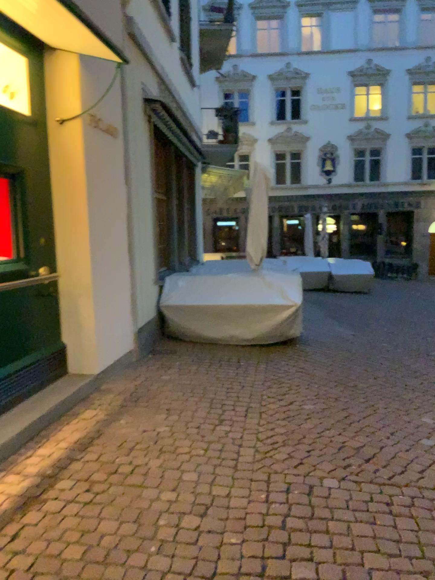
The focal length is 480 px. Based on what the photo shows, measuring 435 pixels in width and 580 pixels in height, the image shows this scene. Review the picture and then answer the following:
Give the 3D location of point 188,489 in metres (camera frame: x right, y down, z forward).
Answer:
(-0.16, 1.12, 2.63)

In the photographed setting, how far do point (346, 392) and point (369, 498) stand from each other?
1.86 m

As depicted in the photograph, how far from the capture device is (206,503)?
250 centimetres

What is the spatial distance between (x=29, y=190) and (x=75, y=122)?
804mm

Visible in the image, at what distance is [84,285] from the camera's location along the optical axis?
14.2 ft

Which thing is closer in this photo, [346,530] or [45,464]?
[346,530]

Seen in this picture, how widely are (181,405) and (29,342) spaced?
130 cm

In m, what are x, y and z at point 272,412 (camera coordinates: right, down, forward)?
(0.44, 1.03, 3.85)

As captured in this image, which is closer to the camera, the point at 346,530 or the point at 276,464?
the point at 346,530

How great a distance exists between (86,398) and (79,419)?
431 millimetres

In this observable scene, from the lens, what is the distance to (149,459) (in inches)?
116

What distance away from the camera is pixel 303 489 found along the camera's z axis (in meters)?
2.66

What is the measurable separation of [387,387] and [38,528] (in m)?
3.33

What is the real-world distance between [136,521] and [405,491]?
1.47 metres

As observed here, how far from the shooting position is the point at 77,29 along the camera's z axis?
338 cm

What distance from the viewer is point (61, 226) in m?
4.23

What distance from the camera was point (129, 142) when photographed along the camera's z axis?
493 centimetres

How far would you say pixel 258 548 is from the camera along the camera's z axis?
7.11 ft

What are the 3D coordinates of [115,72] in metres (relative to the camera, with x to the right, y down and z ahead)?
(-0.96, -2.02, 4.61)

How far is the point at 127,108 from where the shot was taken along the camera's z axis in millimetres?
4859
